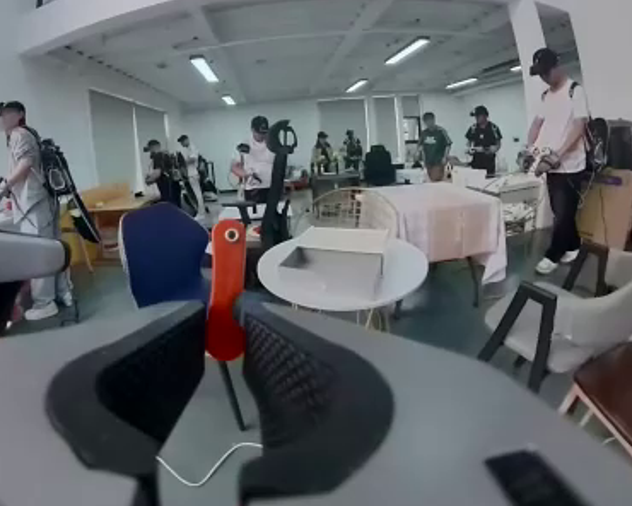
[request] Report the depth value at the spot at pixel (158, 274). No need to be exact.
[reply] 0.9 metres, roughly.
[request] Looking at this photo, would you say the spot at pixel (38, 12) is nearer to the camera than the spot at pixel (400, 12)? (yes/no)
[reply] yes
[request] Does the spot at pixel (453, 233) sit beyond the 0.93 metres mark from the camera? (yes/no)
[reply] yes
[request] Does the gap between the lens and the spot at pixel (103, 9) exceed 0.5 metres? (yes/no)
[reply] yes
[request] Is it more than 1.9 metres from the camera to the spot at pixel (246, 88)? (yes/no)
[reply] yes
